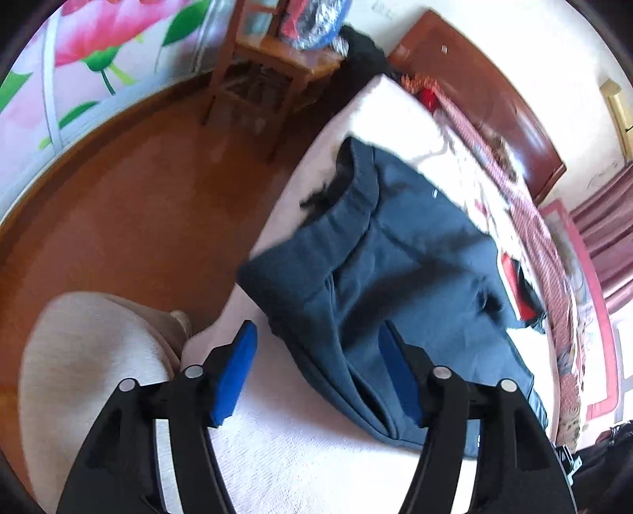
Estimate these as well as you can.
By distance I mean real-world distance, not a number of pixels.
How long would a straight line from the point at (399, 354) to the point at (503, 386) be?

44 millimeters.

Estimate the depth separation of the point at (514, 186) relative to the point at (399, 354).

810 millimeters.

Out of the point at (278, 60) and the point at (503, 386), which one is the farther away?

The point at (278, 60).

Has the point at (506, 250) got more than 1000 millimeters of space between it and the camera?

No.

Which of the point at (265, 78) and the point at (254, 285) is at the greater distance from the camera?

The point at (265, 78).

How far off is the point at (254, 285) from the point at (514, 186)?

1371 millimeters.

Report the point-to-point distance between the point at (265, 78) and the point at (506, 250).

1221 millimeters.

